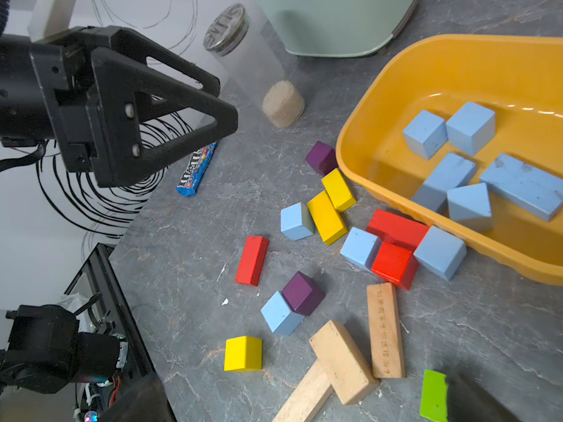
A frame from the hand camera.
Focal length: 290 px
From the camera's view, which way should the gripper move to reach the blue brick @ (440, 250): left or right? right
If you nudge a selection box from the yellow block @ (328, 221) to the blue building block @ (530, 187) on this image using arrow keys, do you press left or right? right
Would someone who claims the blue building block @ (530, 187) lies right of the image centre be mistaken? no
To look directly at the blue brick @ (440, 250), should a person facing the camera head-on turn right or left? left
